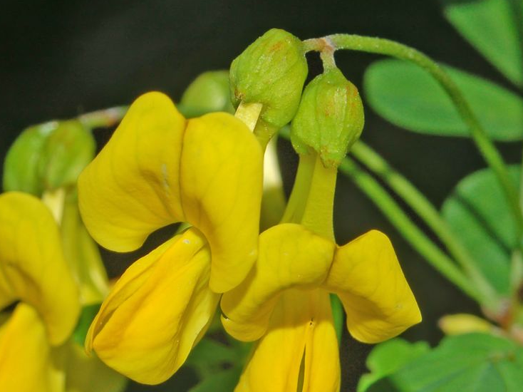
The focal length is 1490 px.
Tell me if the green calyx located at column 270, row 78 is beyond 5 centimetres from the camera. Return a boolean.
true

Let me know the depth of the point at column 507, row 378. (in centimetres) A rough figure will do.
around 9 centimetres

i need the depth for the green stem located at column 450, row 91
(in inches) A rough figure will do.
around 3 inches

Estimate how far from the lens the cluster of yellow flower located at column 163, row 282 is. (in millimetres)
around 82 millimetres

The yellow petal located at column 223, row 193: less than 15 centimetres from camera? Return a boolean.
true

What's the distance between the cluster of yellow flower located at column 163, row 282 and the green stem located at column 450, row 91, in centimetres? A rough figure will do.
around 2 centimetres

